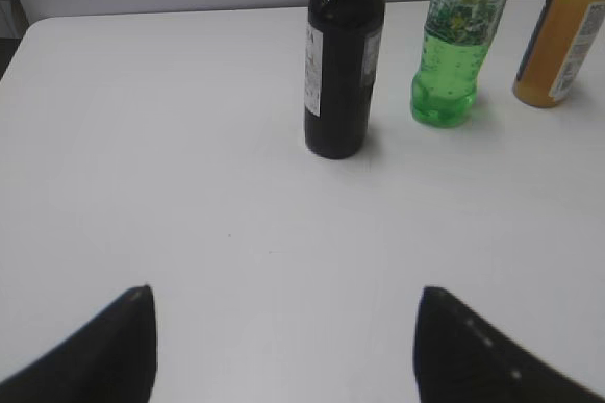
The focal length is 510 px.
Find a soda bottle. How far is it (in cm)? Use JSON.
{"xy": [454, 48], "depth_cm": 44.1}
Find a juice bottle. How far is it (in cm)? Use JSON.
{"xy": [558, 42], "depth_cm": 46.1}
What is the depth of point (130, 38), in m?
0.608
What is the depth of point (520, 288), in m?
0.375
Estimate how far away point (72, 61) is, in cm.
57.4
